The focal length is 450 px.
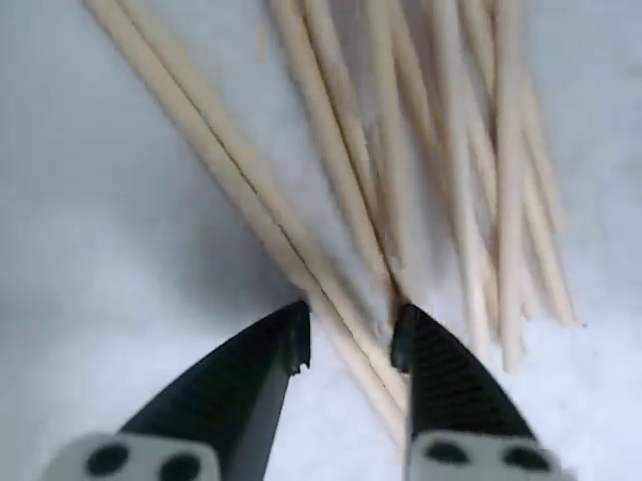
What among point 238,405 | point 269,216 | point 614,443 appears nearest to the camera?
point 238,405

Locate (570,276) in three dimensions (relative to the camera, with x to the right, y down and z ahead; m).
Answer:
(0.080, 0.012, 0.151)

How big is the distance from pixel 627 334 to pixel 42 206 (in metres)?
0.189

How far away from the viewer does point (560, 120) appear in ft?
0.442

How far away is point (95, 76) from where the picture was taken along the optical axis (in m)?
0.107

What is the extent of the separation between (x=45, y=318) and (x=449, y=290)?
11.6 centimetres

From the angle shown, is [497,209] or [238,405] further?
[497,209]

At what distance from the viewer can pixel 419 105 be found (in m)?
0.125

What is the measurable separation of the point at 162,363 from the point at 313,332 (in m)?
0.044

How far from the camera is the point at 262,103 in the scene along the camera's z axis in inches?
4.63

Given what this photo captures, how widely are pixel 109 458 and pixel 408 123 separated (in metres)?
0.103

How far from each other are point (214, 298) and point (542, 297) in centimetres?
10.7

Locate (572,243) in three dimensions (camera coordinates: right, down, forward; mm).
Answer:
(78, 1, 148)

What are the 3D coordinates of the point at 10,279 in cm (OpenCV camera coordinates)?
(-8.1, 1.0, 11.5)

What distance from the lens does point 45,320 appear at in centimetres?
12.0

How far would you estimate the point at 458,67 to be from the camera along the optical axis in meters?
0.121

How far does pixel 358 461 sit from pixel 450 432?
0.082 meters

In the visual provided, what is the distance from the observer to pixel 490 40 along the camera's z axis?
0.399ft

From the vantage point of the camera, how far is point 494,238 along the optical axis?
0.142 metres

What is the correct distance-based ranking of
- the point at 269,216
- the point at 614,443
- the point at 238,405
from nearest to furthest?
the point at 238,405, the point at 269,216, the point at 614,443

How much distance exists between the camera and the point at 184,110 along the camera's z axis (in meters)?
0.111
